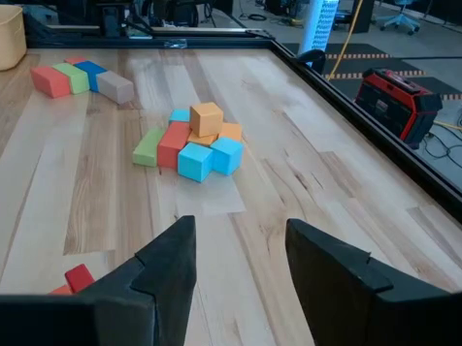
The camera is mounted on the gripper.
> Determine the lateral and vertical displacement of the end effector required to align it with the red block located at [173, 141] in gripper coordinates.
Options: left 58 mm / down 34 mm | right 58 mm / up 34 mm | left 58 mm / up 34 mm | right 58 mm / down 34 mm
left 58 mm / down 34 mm
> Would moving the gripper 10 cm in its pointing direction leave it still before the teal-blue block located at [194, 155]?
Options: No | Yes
Yes
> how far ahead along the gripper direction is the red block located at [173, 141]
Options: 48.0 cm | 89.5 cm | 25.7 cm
25.7 cm
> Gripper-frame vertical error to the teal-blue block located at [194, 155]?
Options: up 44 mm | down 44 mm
down 44 mm
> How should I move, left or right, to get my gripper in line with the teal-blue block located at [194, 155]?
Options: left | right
left
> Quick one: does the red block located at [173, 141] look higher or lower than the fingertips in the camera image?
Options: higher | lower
higher
